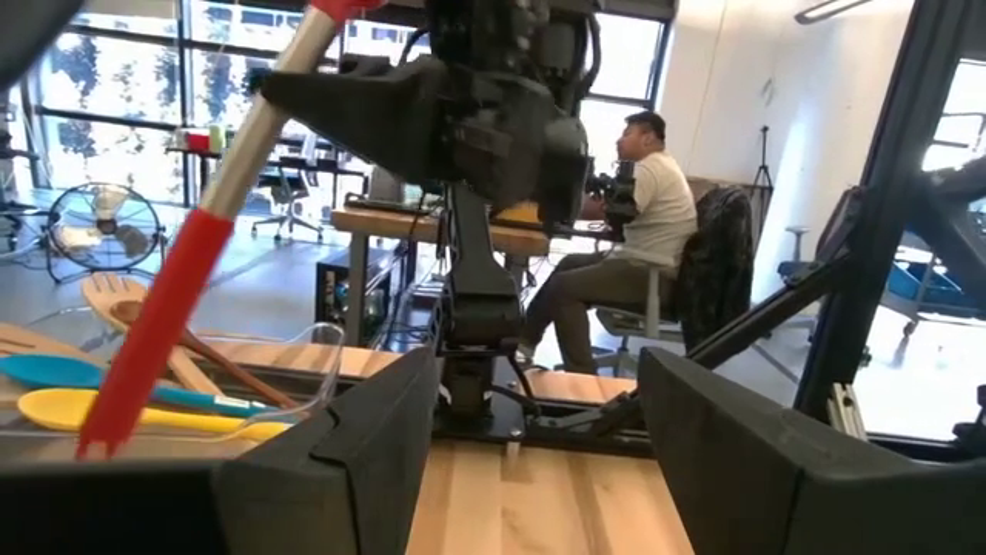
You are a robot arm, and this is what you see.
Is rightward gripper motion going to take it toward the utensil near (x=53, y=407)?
No.

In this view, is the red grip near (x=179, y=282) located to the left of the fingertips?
Yes.

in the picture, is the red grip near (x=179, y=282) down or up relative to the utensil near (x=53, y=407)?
up

